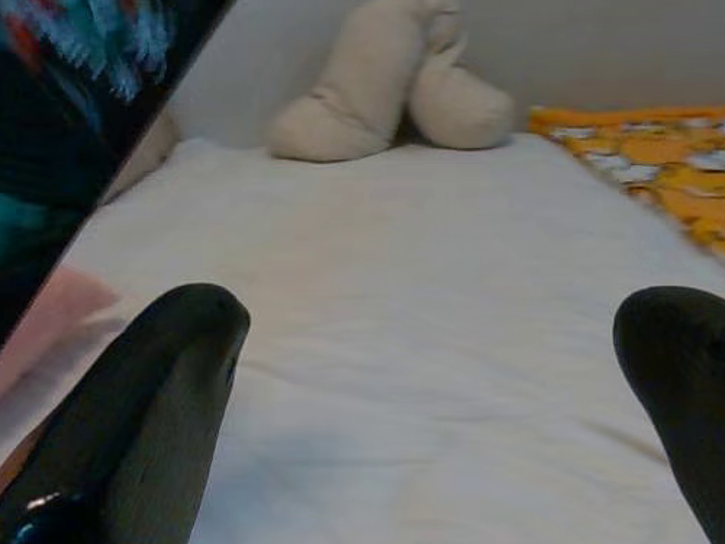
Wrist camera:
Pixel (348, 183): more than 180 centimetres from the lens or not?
nope
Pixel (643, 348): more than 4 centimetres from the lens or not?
yep
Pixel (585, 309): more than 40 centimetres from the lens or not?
yep
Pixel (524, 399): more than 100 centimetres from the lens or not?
nope
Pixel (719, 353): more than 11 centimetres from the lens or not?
nope
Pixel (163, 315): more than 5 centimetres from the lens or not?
yep
